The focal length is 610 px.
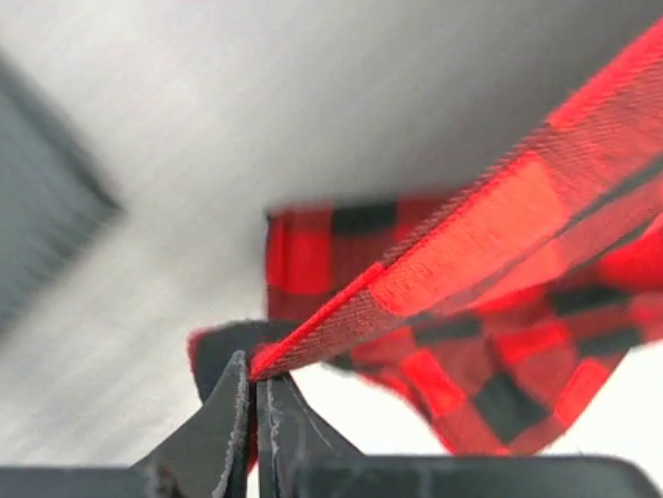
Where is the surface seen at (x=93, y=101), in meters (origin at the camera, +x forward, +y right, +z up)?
(0.394, -0.157, 0.098)

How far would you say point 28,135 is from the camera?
0.368 m

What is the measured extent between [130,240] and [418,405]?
8.39 inches

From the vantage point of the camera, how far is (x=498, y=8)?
39.0 cm

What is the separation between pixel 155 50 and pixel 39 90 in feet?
0.273

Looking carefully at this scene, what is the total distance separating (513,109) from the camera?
0.388 metres

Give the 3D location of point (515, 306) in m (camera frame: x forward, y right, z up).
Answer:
(0.374, 0.109, -0.035)

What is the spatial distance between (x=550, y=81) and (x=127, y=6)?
0.891 ft

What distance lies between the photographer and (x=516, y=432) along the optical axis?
37.6 cm

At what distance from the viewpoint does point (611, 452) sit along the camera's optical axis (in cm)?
38.1

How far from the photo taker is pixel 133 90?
0.393 meters

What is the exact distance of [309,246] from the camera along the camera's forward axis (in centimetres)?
38.6

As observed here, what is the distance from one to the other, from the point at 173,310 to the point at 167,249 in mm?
40

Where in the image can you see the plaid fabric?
(503, 228)

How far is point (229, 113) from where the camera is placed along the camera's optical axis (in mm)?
391
